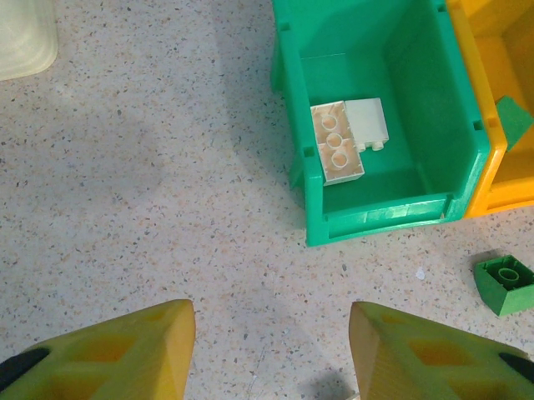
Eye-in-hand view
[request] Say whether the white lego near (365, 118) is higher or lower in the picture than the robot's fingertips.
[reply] Higher.
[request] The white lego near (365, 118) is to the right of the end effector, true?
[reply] Yes.
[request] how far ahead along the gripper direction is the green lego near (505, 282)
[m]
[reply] 0.125m.
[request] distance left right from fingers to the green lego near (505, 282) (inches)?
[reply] Right: 7.0in.
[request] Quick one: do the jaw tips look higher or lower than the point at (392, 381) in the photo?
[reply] Higher.
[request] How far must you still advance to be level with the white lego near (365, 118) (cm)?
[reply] 20.5cm.
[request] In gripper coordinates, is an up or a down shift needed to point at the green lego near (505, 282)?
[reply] Down.
